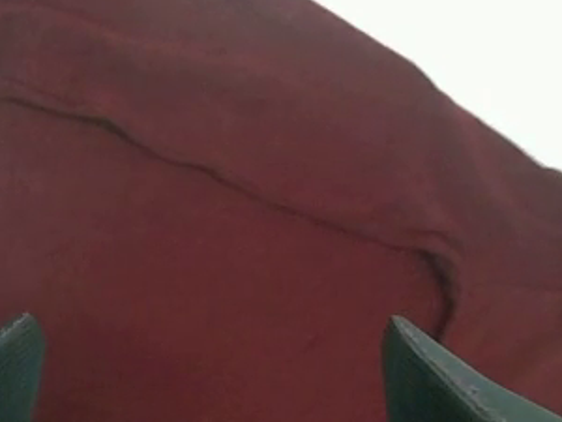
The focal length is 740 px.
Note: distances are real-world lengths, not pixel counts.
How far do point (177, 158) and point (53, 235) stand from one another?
0.230 ft

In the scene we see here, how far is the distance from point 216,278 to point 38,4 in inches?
5.92

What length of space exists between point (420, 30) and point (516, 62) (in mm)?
81

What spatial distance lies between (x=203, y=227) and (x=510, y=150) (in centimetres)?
21.7

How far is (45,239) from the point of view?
317mm

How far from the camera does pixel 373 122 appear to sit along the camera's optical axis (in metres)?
0.41

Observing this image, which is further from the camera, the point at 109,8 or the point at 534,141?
the point at 534,141

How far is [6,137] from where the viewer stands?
1.015 feet

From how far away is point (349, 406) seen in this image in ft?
1.33

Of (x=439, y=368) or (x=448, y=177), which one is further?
(x=448, y=177)

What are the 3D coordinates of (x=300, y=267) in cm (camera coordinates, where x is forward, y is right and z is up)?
(39.0, 1.0, -3.0)

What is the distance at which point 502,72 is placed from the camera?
1.554 feet

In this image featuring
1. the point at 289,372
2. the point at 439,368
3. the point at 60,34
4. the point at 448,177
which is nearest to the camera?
the point at 439,368

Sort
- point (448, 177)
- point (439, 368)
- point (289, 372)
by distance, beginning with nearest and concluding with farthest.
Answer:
point (439, 368) < point (289, 372) < point (448, 177)

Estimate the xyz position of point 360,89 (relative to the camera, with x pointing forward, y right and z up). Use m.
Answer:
(0.409, 0.043, 0.066)

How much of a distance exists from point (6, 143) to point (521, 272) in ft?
1.06

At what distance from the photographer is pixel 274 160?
0.38 metres

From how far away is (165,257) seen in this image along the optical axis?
34.9 cm

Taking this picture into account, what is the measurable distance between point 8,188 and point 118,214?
51 mm

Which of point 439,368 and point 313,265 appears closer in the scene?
point 439,368

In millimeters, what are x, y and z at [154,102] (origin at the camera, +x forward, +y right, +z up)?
(346, -60, 51)

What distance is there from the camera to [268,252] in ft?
1.25

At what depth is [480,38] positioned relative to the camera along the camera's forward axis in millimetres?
464
